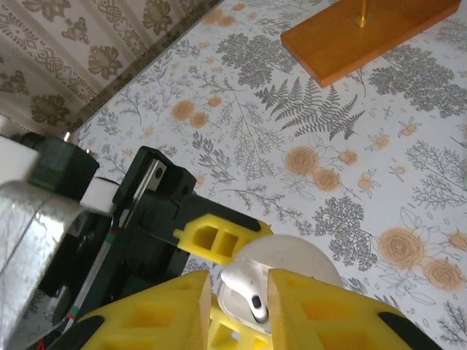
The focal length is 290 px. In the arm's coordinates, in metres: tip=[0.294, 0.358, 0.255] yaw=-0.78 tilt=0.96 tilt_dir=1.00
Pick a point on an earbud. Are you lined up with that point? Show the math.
Earbud: at (244, 280)
Spot straight below the gripper: (251, 288)
Gap right in the image ≈ -0.002 m
Gap up in the image ≈ 0.004 m
Image right, in the arm's axes = (cos(yaw), sin(yaw)) = (cos(-0.78), sin(-0.78)) = (0.711, -0.703)
Image up, in the arm's axes = (-sin(yaw), cos(yaw)) = (0.703, 0.711)
Move = gap right × image right + gap up × image up = -0.002 × (0.711, -0.703) + 0.004 × (0.703, 0.711) = (0.001, 0.004) m
Target = tip + move = (0.294, 0.358) + (0.001, 0.004) = (0.295, 0.362) m
Distance to move = √(0.001² + 0.004²) = 0.004 m
Lined up (within 0.02 m)? 0.004 < 0.02, so yes
